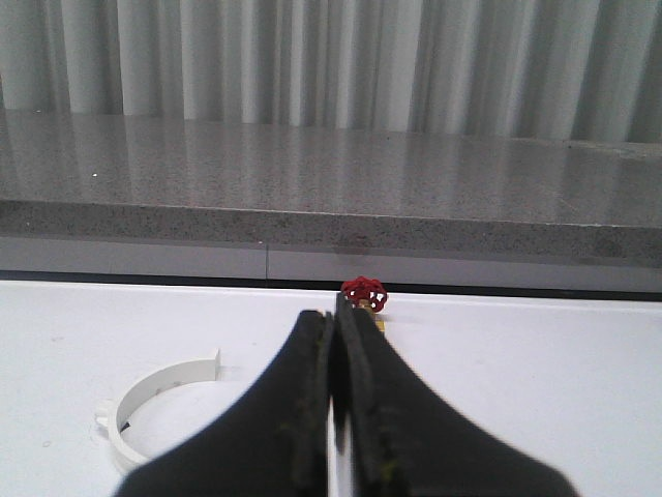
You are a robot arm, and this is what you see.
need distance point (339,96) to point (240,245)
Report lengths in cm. Close to 62.5 cm.
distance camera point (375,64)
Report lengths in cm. I'd say 110.9 cm.
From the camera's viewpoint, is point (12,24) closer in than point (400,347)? no
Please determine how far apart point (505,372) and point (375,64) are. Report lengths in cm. They're about 81.1 cm apart.
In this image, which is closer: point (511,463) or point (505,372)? That would be point (511,463).
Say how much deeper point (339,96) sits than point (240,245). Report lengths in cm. Something like 53.2 cm.
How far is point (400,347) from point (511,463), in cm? About 43.8 cm.
